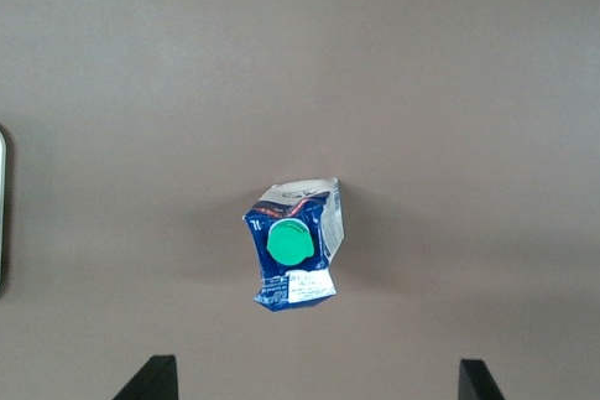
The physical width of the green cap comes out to 0.034 m.
